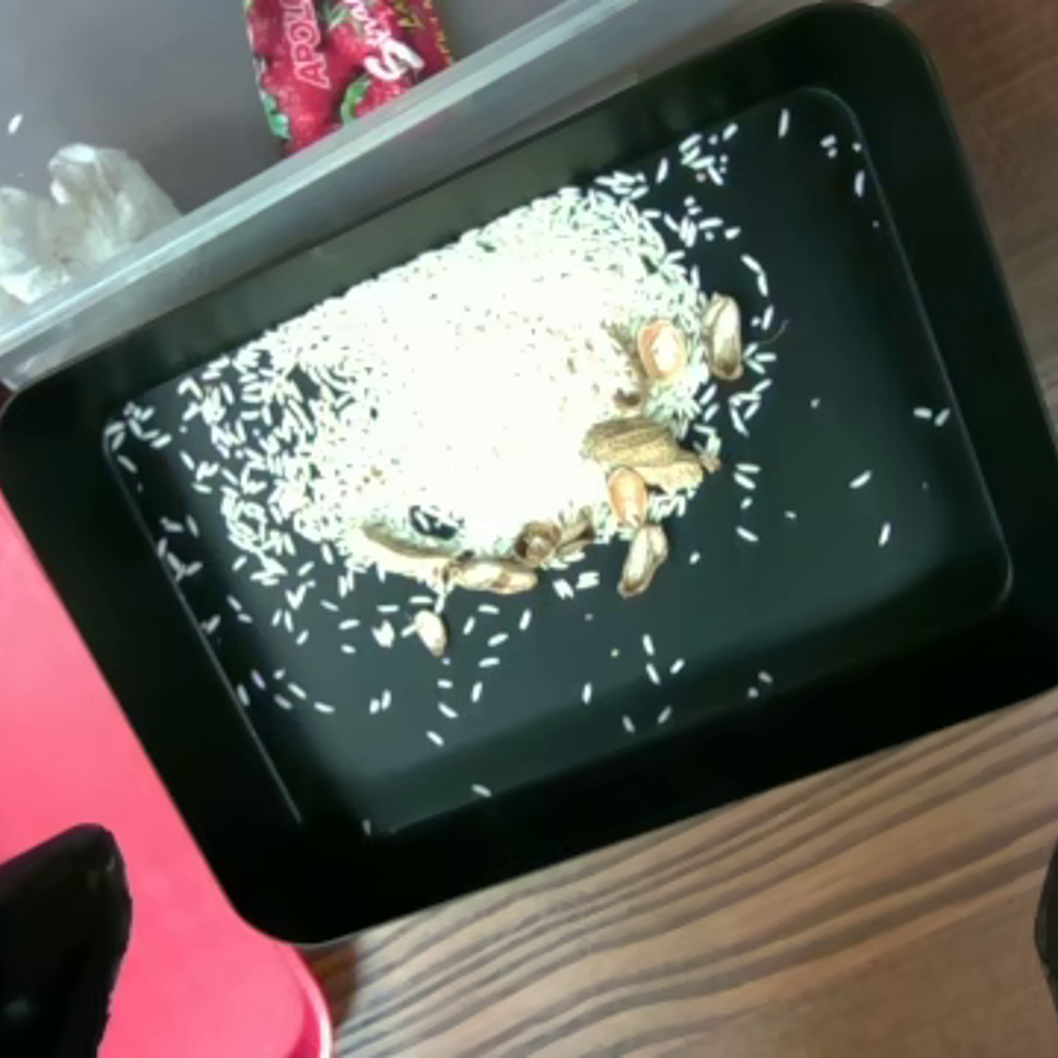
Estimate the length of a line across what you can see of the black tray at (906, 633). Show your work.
True size ~ 27.2 cm
Opposite edges: (127, 712), (1010, 311)
Size in pixels = sqrt((1010 - 127)**2 + (712 - 311)**2) = 970 px
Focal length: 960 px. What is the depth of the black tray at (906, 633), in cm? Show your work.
Depth = focal length * true size / size in pixels = 960 * 27.2 / 970 = 26.9 cm
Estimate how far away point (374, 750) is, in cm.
31.7
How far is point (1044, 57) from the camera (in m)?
0.258
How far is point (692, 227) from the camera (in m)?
0.272
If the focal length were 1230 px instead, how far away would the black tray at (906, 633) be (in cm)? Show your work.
Depth = focal length * true size / size in pixels = 1230 * 27.2 / 970 = 34.5 cm
